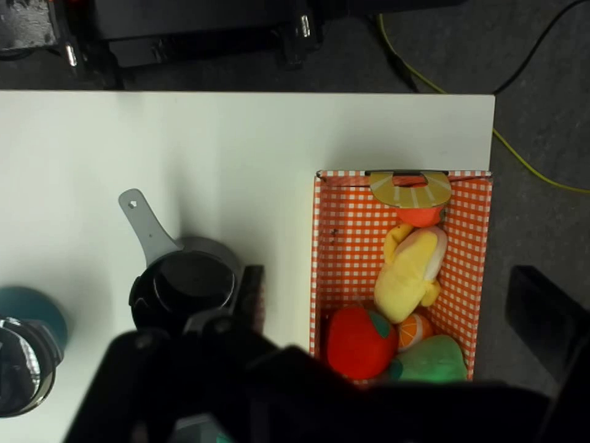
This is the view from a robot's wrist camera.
Operator: Who's farther from the camera here, pixel [402, 193] or the pot at [27, 301]? Reply in plain English.
Robot: The farther one is the pot at [27, 301].
Operator: How far do you reckon pixel [512, 280] is from the pot at [27, 301]? Reply in plain English.
Robot: 489 mm
Operator: depth from camera for pixel [78, 192]
Reply in plain English.
Robot: Pixel [78, 192] sits about 494 mm away.
Operator: Camera-to-pixel [531, 221] range? Reply in plain English.
Robot: 1405 mm or so.
